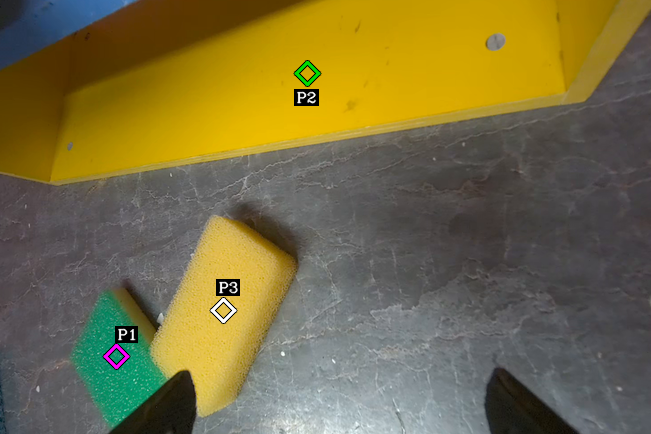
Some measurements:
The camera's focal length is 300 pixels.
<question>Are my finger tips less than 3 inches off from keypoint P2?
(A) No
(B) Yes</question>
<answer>A</answer>
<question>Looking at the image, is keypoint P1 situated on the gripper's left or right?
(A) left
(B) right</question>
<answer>A</answer>
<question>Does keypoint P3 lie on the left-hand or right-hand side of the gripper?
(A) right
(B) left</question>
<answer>B</answer>
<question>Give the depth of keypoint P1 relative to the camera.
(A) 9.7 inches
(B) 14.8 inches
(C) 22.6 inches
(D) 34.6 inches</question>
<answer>A</answer>
